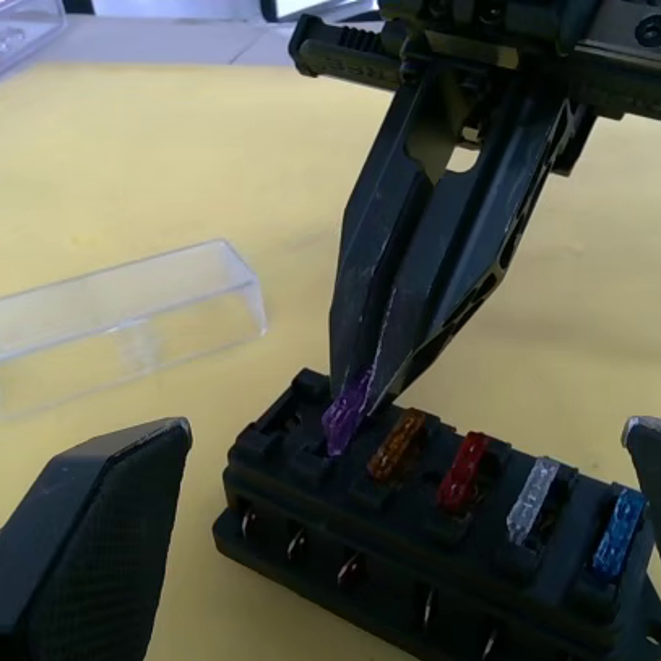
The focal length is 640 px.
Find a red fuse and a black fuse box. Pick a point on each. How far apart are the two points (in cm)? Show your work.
Red fuse: at (457, 488), depth ≈ 14.0 cm
Black fuse box: at (522, 617), depth ≈ 13.1 cm
Offset in the image plane ≈ 2.8 cm
Depth offset = 14.0 − 13.1 = 0.9 cm
Total distance = √(offset in the image plane² + depth offset²) = √(2.8² + 0.9²) = 2.9 cm
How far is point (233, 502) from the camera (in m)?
0.163
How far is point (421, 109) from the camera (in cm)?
13.8
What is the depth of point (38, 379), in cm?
21.5
